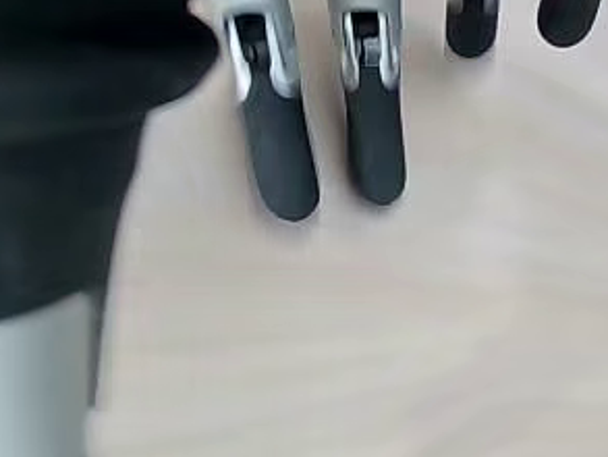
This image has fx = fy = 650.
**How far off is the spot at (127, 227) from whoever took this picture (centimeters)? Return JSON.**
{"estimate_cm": 14.4}

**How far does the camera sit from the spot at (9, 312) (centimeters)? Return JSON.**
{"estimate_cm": 5.7}

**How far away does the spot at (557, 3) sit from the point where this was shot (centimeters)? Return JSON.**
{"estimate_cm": 16.5}

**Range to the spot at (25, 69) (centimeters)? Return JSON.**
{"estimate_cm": 4.9}

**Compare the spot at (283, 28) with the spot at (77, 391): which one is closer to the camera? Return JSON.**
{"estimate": "spot at (77, 391)"}

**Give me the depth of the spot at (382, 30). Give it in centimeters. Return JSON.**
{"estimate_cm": 16.5}

